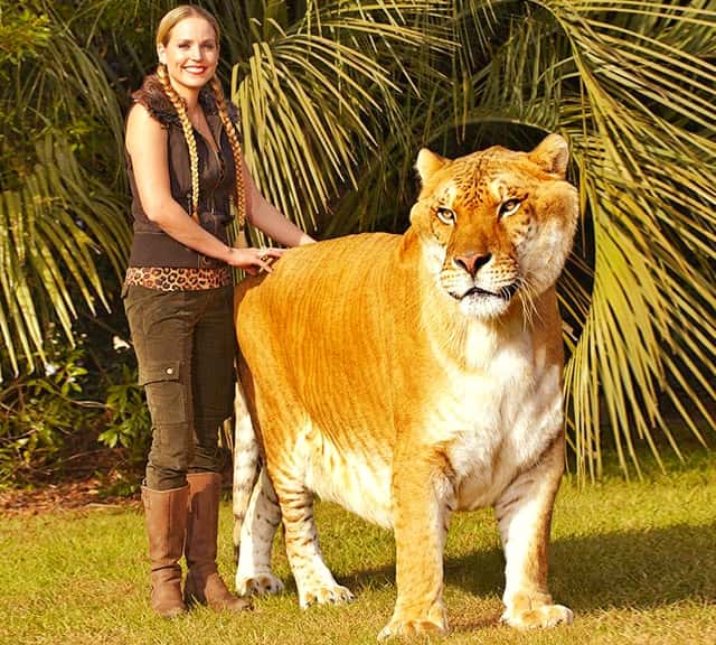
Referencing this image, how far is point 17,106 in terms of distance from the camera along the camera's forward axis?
732cm

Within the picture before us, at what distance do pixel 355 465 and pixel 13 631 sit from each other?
53.7 inches

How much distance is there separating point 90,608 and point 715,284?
14.4 feet

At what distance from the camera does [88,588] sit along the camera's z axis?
5.90 metres

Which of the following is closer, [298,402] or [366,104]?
[298,402]

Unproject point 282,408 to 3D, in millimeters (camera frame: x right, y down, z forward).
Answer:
(-278, 315, 5418)

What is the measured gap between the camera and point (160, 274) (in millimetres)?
5051

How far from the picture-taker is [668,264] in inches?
243

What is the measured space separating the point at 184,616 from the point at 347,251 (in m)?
1.41

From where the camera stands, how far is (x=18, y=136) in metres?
7.49

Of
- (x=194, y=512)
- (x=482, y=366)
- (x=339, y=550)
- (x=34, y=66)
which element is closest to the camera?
(x=482, y=366)

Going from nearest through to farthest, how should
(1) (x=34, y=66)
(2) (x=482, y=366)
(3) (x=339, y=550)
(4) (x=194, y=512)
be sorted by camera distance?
1. (2) (x=482, y=366)
2. (4) (x=194, y=512)
3. (3) (x=339, y=550)
4. (1) (x=34, y=66)

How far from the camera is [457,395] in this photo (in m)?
4.51

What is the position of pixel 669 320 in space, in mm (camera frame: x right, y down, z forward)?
(1243, -7, 5867)

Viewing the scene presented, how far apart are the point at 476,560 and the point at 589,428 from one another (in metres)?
0.73

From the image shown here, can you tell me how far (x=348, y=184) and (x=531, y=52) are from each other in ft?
3.99

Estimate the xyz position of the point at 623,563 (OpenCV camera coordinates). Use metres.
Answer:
(1.04, 0.94, 5.74)

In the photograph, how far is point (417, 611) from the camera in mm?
4531

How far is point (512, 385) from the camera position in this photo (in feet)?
14.8

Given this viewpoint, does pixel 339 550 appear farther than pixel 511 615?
Yes

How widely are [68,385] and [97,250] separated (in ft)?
3.60

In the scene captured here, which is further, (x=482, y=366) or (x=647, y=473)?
(x=647, y=473)

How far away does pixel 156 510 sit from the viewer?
16.8ft
